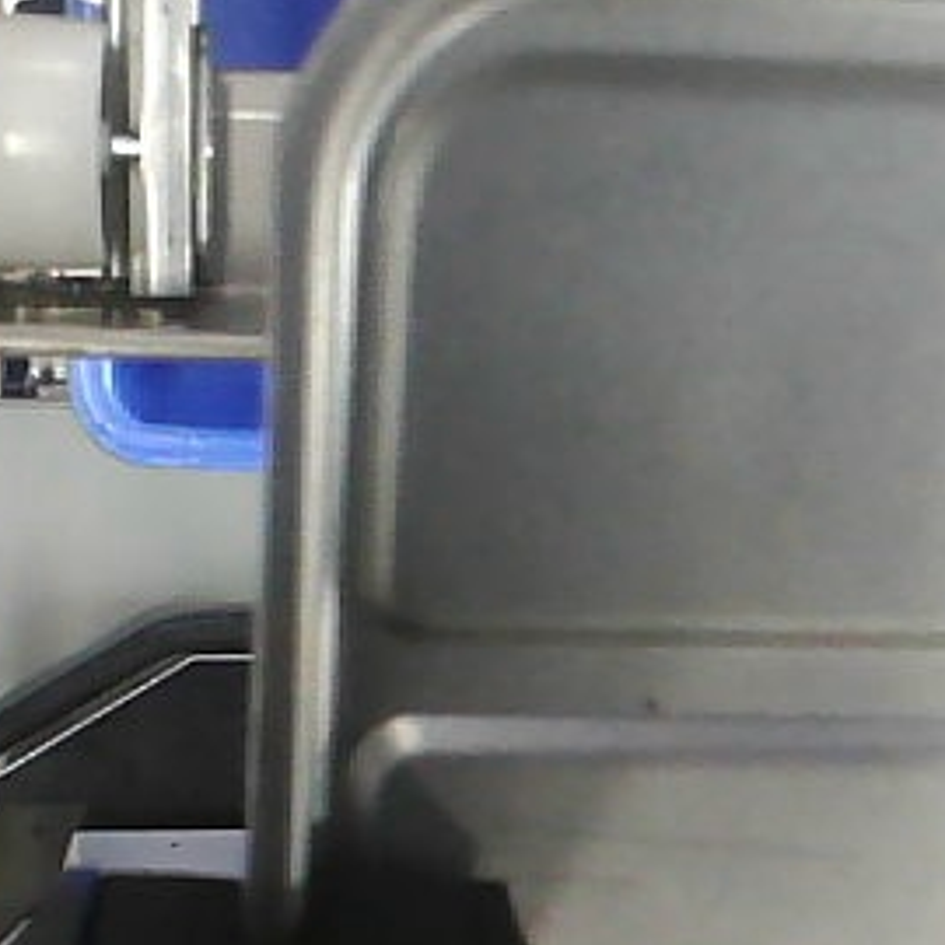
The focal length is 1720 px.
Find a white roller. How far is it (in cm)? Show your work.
Position in the image: (15, 82)
Edge pixels: (15, 19), (15, 264)
Size in the image = 264 - 19 = 245 px
Actual size ~ 3.1 cm
Distance = focal length * actual size / size in the image = 1720 * 3.1 / 245 = 21.8 cm
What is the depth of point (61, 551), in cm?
103.2
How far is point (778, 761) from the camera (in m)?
0.12
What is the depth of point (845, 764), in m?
0.12
